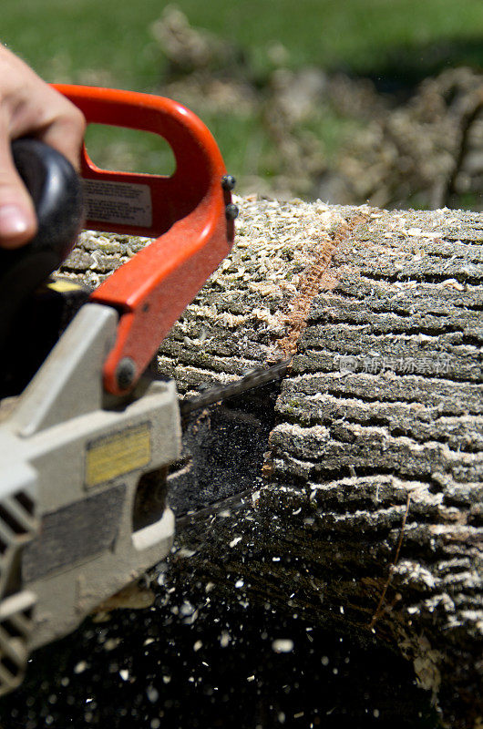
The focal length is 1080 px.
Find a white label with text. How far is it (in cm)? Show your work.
Position in the image: (118, 202)
Edges: (84, 195), (151, 210)
Apparent span = √((151 − 84)² + (210 − 195)²) = 69 px
Real span ≈ 4.2 cm
Distance = focal length × real span ÷ apparent span = 1080 × 4.2 ÷ 69 = 65.7 cm
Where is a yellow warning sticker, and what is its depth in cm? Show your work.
Position in the image: (118, 454)
Edges: (86, 475), (149, 434)
Apparent span = √((149 − 86)² + (475 − 434)²) = 75 px
Real span ≈ 3.9 cm
Distance = focal length × real span ÷ apparent span = 1080 × 3.9 ÷ 75 = 56.2 cm
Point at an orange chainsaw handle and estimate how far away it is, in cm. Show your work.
Position in the image: (167, 219)
Edges: (126, 391), (161, 98)
Apparent span = √((161 − 126)² + (391 − 98)²) = 295 px
Real span ≈ 16.7 cm
Distance = focal length × real span ÷ apparent span = 1080 × 16.7 ÷ 295 = 61.1 cm
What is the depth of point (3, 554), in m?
0.507
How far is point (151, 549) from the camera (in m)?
0.586
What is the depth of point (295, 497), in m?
0.666
